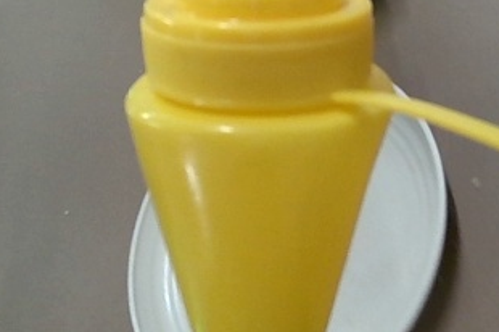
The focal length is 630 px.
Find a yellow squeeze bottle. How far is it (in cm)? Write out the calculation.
Position in the image: (256, 165)
Edge pixels: (133, 132), (368, 178)
Size in pixels = √((368 - 133)² + (178 - 132)²) = 239 px
Actual size ≈ 3.9 cm
Distance from the camera = focal length × actual size / size in pixels = 630 × 3.9 / 239 = 10.3 cm
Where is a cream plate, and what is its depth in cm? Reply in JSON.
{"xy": [400, 232], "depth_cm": 30.5}
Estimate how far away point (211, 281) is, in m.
0.104
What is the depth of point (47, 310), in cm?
42.9
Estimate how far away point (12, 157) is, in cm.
53.2
